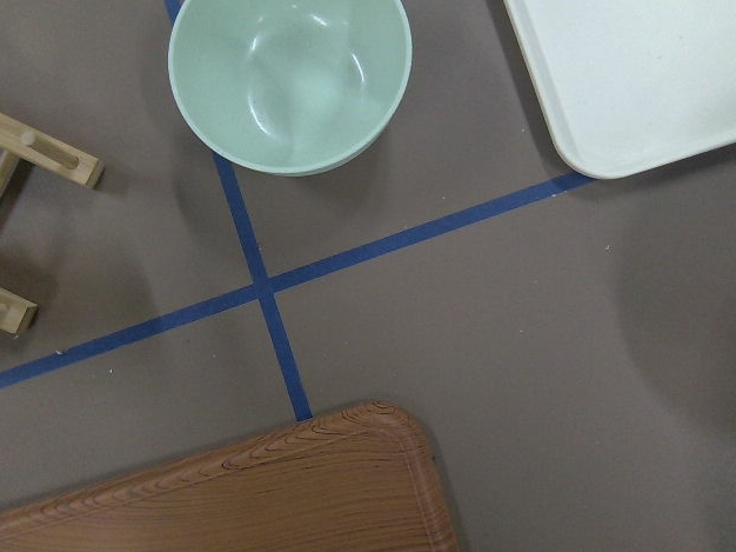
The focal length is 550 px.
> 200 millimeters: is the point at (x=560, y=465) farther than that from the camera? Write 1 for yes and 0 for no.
1
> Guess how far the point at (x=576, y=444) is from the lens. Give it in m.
That's 0.323 meters.
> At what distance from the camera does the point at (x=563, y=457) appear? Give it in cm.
It's 32.3 centimeters away.
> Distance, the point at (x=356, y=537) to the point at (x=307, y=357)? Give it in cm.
About 10.7 centimeters apart.
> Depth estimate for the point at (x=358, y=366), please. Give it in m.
Roughly 0.336 meters from the viewpoint.
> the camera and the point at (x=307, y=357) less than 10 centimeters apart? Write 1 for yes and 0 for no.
0
